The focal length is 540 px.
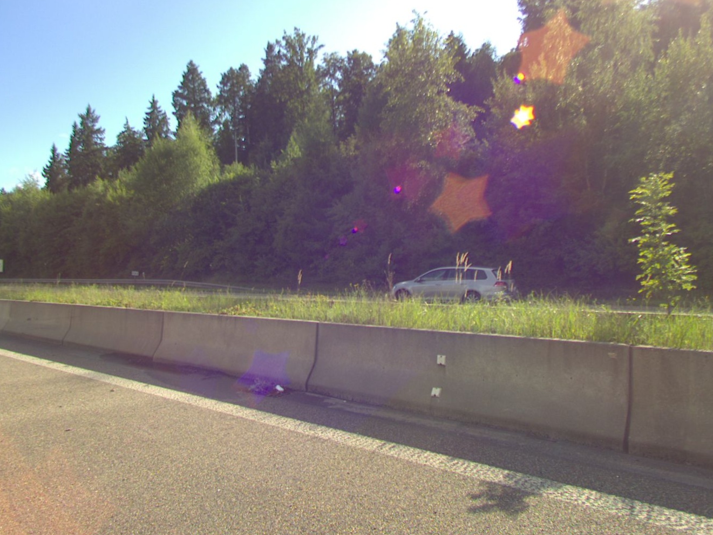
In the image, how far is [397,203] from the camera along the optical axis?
31.9 meters

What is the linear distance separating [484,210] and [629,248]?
706 centimetres

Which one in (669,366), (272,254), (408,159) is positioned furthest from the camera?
(272,254)

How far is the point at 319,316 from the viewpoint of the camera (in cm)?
726

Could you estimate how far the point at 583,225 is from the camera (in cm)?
2891

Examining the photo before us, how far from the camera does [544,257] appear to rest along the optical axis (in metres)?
26.2

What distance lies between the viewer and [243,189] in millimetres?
43438

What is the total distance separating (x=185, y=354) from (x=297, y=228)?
27514 millimetres

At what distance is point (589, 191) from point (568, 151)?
2.28 meters

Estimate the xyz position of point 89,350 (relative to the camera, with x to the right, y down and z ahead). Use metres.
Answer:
(-5.21, 1.58, 10.05)

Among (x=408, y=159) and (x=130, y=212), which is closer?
(x=408, y=159)

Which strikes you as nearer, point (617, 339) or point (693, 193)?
point (617, 339)

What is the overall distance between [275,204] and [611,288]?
22.8 meters

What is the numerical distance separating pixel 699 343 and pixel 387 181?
27231 millimetres

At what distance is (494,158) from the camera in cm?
2746

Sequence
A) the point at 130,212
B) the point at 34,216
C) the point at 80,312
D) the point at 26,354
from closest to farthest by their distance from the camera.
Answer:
the point at 26,354, the point at 80,312, the point at 130,212, the point at 34,216

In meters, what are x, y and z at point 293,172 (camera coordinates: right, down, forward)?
(-4.38, -6.36, 36.80)

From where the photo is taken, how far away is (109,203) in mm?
50542

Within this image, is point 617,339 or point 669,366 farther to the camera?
point 617,339

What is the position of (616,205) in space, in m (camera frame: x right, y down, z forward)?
(11.24, -2.61, 24.81)

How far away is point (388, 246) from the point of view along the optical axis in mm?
31842

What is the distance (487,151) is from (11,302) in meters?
22.3

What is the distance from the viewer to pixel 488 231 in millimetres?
28860
